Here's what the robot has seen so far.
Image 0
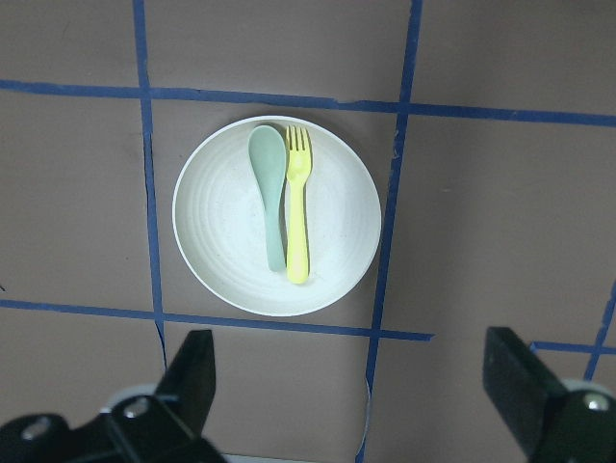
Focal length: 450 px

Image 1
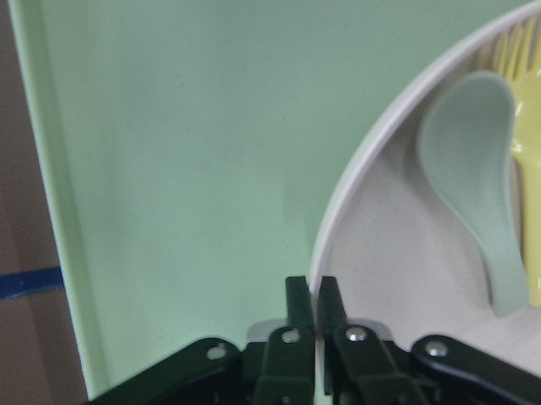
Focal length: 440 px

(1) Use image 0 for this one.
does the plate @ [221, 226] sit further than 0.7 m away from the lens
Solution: No
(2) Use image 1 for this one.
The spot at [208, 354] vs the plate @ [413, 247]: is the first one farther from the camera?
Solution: No
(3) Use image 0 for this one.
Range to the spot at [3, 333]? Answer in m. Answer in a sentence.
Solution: I'd say 0.513 m.
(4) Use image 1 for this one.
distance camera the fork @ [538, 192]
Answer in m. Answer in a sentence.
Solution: I'd estimate 0.178 m.
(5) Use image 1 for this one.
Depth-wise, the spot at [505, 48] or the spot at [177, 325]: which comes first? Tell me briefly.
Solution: The spot at [505, 48], it seems.
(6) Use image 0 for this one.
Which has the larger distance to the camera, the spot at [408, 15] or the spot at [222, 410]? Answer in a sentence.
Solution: The more distant is the spot at [222, 410].
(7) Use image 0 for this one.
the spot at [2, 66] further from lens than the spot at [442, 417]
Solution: No
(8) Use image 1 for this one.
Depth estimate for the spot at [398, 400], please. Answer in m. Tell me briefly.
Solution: About 0.080 m.
